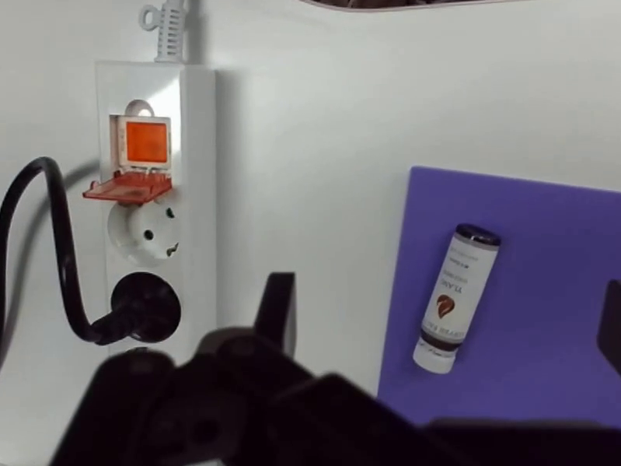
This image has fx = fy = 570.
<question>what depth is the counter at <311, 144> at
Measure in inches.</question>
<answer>About 12.3 inches.</answer>
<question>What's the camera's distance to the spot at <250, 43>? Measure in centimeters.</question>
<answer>About 30.8 centimeters.</answer>
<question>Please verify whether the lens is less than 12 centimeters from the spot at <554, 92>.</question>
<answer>No.</answer>
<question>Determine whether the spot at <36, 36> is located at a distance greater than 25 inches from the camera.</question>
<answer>No.</answer>
